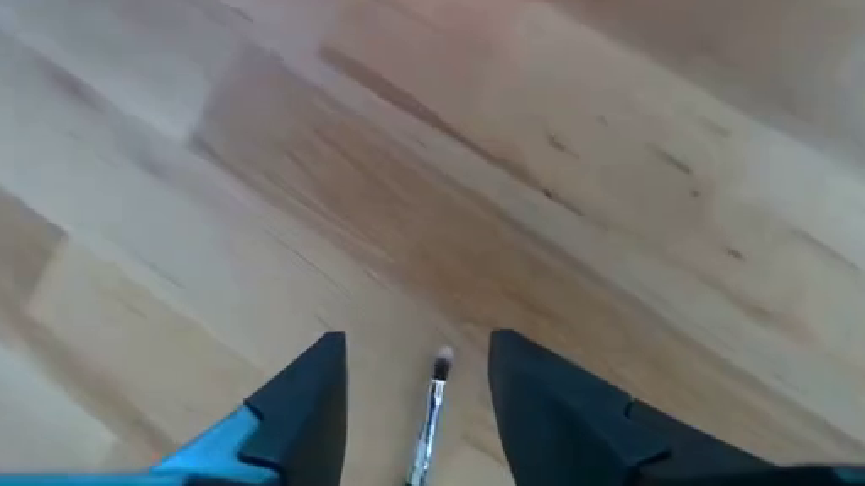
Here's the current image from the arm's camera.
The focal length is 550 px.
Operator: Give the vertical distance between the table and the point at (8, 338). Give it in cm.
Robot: 0.0 cm.
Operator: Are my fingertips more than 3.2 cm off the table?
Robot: Yes.
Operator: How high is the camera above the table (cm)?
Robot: 15.8 cm.
